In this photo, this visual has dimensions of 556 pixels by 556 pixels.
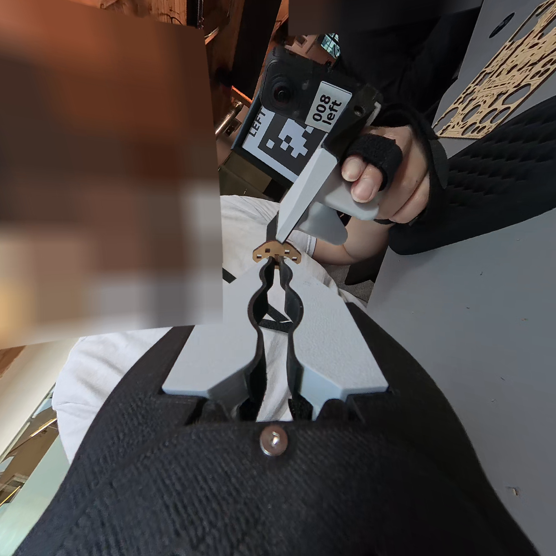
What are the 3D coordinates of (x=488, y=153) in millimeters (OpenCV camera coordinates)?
(206, -122, 228)

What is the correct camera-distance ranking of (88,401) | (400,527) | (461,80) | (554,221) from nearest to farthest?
(400,527), (554,221), (88,401), (461,80)

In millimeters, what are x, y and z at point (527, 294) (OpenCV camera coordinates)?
(166, 11, 155)

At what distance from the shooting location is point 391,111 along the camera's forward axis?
0.626 ft

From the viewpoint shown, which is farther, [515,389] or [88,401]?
[88,401]

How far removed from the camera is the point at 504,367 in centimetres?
14.5

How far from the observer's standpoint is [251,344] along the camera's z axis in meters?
0.08

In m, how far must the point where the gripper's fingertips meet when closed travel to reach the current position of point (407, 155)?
0.14

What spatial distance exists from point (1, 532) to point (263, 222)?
6009 millimetres

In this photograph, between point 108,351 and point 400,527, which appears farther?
point 108,351

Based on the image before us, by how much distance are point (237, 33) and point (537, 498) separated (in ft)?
21.49

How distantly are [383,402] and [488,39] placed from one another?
2.198 feet

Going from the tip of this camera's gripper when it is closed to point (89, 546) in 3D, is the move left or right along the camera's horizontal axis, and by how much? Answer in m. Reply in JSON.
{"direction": "left", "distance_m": 0.029}

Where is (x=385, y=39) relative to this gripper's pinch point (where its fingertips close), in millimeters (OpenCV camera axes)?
(339, -738, 580)

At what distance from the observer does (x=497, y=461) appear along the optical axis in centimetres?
12.6

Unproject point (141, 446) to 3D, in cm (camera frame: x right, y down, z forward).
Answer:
(-3.1, 3.8, 5.2)

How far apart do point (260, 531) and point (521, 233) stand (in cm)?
24.9

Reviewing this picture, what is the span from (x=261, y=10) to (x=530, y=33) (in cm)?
578.7

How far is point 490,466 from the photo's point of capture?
12.8 cm

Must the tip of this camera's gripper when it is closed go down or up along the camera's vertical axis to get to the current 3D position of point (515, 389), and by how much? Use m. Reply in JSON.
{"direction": "down", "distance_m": 0.078}

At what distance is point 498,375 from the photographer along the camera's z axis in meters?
0.14

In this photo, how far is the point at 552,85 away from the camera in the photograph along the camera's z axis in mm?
230

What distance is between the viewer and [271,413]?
0.29m

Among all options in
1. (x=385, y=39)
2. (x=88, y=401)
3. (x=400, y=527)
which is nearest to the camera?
(x=400, y=527)

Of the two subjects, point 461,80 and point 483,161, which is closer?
point 483,161

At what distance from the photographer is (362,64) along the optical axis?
82.3 centimetres

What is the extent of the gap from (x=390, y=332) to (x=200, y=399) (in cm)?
22.7
